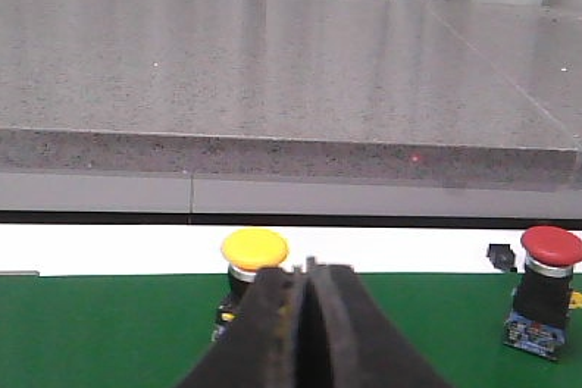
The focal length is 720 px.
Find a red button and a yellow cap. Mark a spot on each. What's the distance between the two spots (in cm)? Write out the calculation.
Red button: at (553, 246), depth ~ 43.5 cm
Yellow cap: at (252, 249), depth ~ 43.7 cm
Difference across the image ~ 18.2 cm
Depth difference = 43.7 - 43.5 = 0.2 cm
Total distance = sqrt(difference across the image**2 + depth difference**2) = sqrt(18.2**2 + 0.2**2) = 18.2 cm
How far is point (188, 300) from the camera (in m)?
0.47
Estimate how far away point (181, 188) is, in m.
0.68
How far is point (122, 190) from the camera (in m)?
0.67
